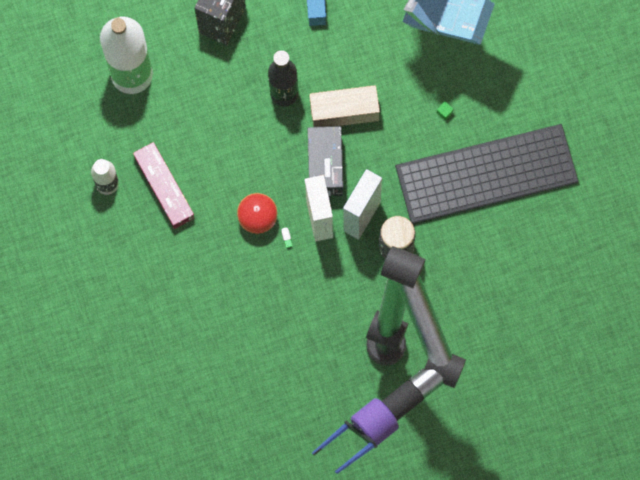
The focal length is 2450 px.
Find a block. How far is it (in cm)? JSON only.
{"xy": [344, 107], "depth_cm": 504.9}
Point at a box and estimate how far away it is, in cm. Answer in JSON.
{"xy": [362, 204], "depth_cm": 487.0}
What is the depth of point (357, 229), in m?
4.969
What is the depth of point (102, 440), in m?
4.948
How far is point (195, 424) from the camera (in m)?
4.954
